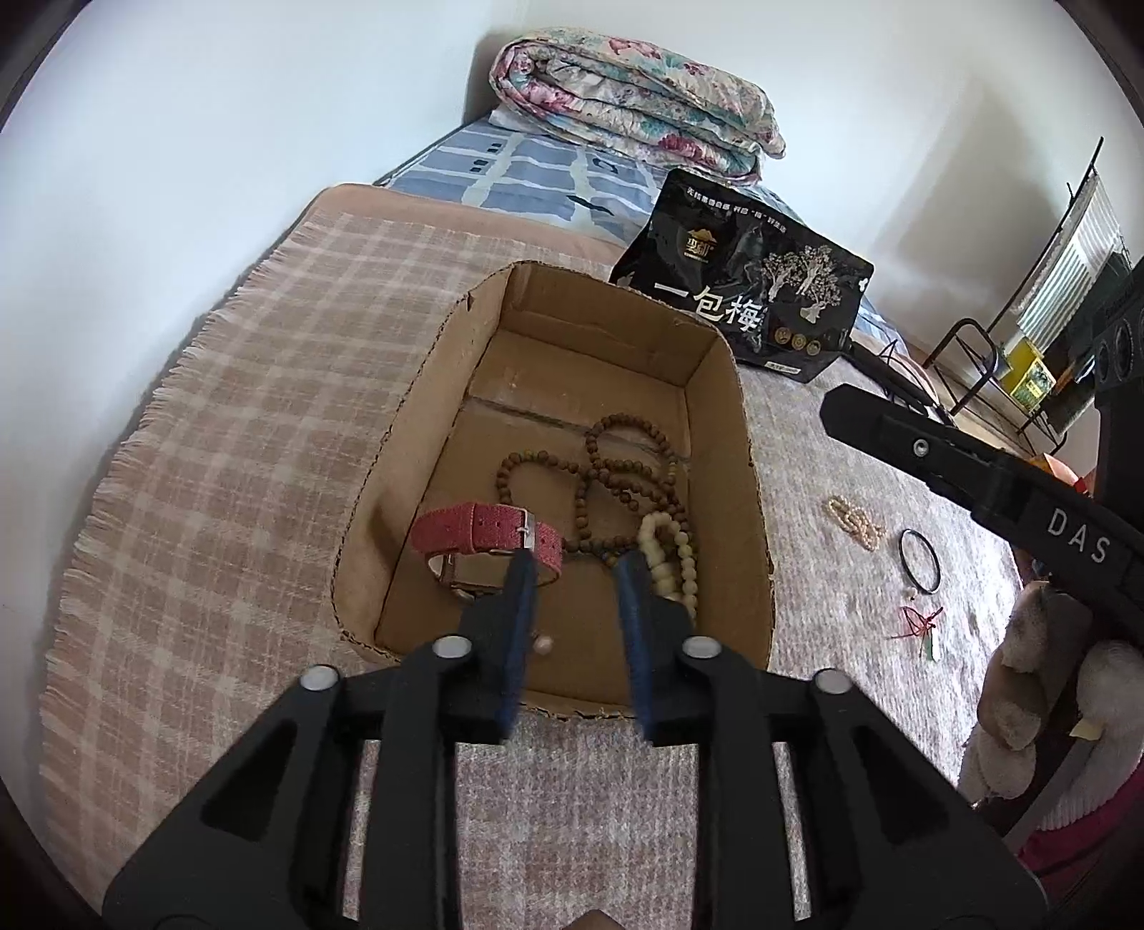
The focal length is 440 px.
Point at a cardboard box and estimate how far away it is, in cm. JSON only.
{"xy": [542, 350], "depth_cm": 32.0}
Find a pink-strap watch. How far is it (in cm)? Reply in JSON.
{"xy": [458, 537], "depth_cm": 15.8}
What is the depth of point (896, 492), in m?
0.358
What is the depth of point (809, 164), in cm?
121.0
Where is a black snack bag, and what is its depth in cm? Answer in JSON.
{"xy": [713, 253], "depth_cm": 32.5}
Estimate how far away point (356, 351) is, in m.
0.276
